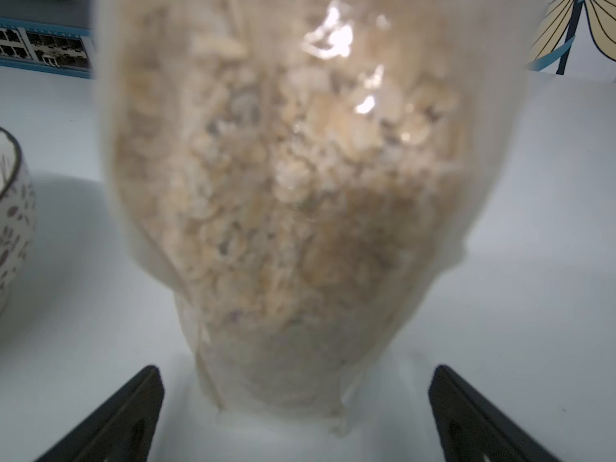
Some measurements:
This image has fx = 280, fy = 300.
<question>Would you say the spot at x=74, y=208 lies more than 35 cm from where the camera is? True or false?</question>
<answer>false</answer>
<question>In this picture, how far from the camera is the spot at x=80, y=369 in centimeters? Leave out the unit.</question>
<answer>10.6</answer>
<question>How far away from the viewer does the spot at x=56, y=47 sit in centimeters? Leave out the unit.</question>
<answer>26.0</answer>
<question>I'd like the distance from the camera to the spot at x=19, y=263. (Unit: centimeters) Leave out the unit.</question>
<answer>10.1</answer>
